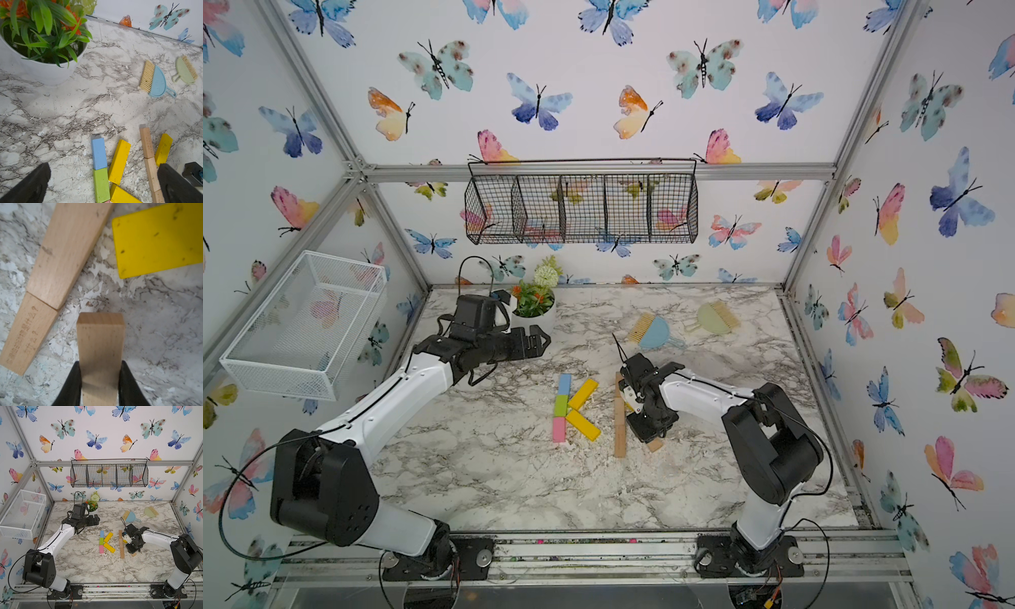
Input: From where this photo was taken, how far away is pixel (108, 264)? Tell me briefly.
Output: Estimated at 7.9 centimeters.
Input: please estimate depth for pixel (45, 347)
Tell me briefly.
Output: Around 10.7 centimeters.
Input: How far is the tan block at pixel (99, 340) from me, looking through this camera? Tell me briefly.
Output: 7.2 centimeters.
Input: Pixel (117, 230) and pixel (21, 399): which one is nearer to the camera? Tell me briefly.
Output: Pretty sure it's pixel (117, 230).
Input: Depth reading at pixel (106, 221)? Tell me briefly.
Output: 6.6 centimeters or so.
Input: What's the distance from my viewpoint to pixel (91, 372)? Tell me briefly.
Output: Close to 8.2 centimeters.
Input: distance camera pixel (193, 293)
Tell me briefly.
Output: About 8.4 centimeters from the camera.
